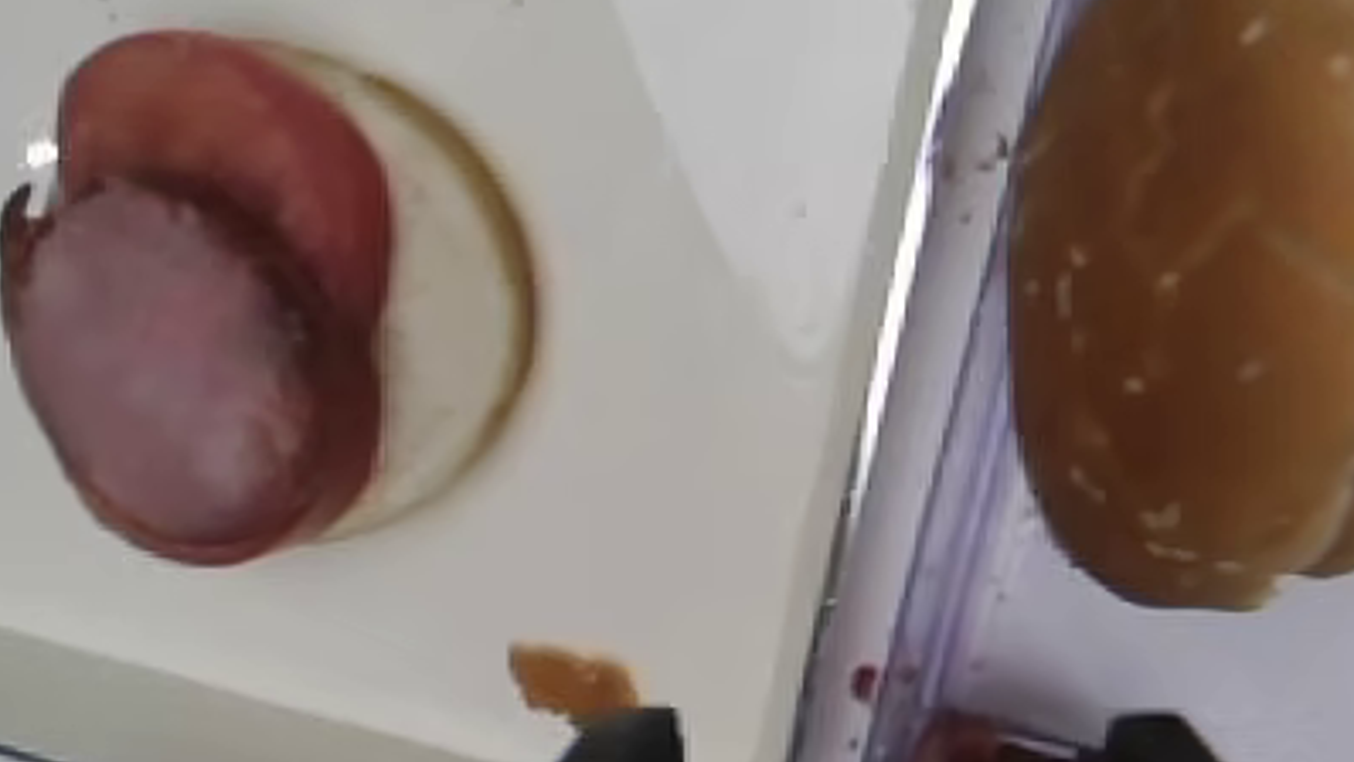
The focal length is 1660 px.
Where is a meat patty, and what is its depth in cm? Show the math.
Location: (202, 392)
Endpoints: (170, 187), (217, 562)
Span in the image = √((217 − 170)² + (562 − 187)²) = 378 px
Real span ≈ 6.6 cm
Depth = focal length × real span ÷ span in the image = 1660 × 6.6 ÷ 378 = 29.0 cm
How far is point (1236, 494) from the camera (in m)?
0.181
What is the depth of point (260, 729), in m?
0.322
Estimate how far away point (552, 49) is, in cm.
27.8
